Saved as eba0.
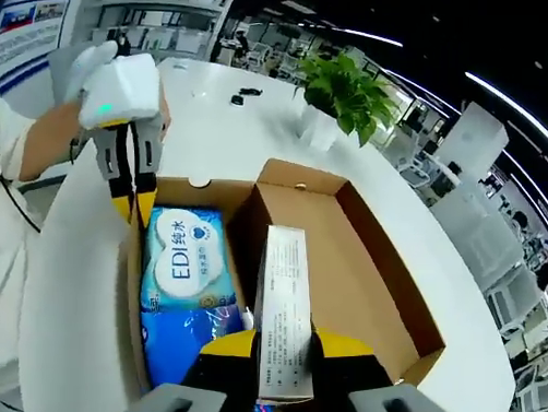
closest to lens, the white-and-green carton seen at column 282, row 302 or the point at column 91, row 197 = the white-and-green carton seen at column 282, row 302
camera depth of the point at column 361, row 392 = 5.1 centimetres
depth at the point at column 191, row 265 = 21.6 centimetres
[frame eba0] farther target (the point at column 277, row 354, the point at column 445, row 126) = the point at column 445, row 126
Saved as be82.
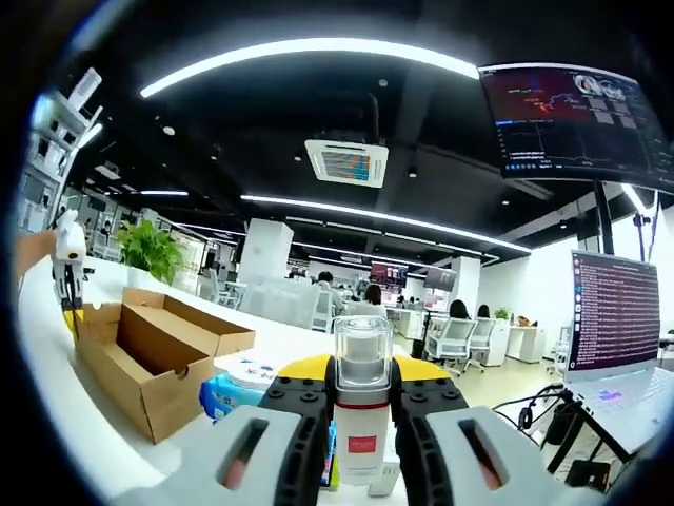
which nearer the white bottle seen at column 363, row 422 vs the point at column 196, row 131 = the white bottle seen at column 363, row 422
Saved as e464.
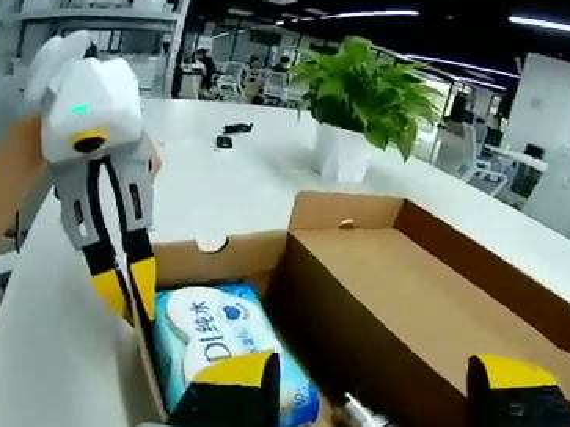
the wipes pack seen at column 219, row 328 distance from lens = 22.4 centimetres
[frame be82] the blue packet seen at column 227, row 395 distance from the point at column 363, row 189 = 364.6 centimetres
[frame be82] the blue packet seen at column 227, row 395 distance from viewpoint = 16.2 centimetres
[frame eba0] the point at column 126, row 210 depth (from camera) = 21.8 centimetres
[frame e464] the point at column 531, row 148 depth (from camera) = 381.6 centimetres
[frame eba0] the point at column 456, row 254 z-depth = 66.6 centimetres
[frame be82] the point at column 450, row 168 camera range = 267.9 centimetres
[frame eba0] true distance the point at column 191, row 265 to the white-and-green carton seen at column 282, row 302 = 13.4 centimetres
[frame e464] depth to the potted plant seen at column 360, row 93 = 67.1 centimetres
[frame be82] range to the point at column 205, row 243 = 506.2 centimetres
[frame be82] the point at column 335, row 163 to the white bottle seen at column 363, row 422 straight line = 280.4 centimetres
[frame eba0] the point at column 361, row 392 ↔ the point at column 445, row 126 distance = 587.4 centimetres
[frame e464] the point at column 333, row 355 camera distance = 25.5 centimetres
